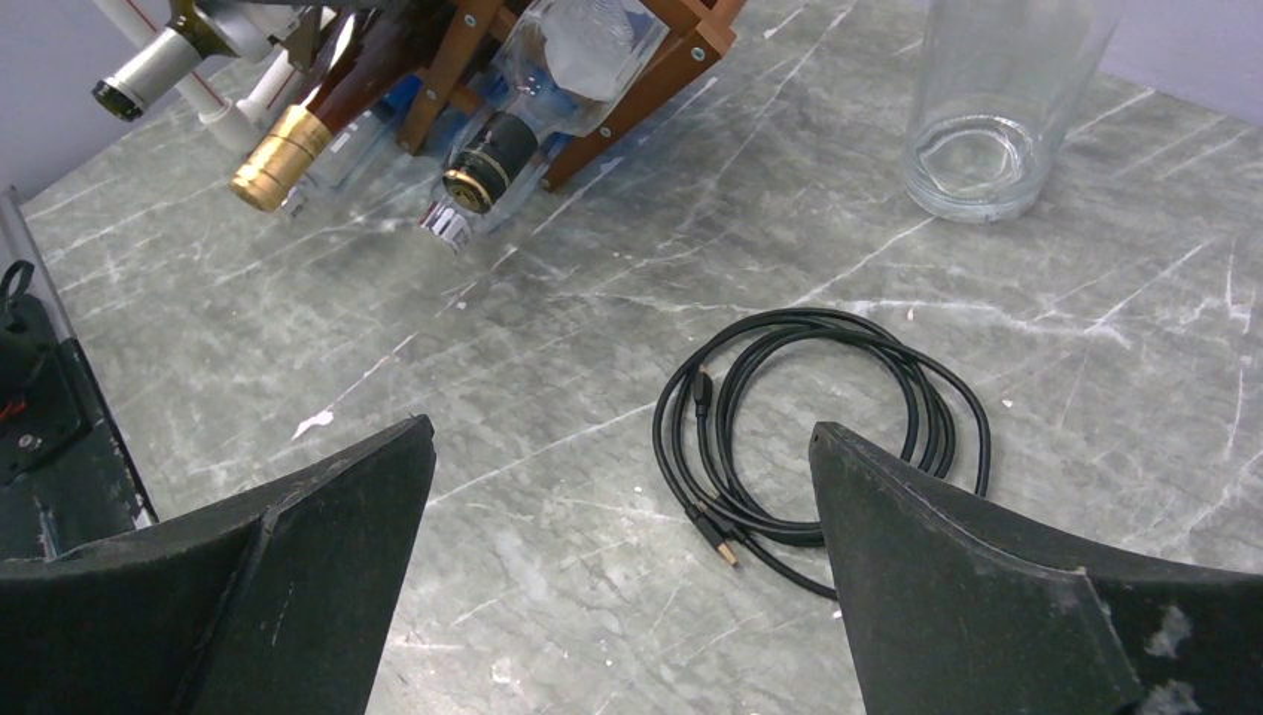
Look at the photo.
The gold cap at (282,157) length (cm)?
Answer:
6.6
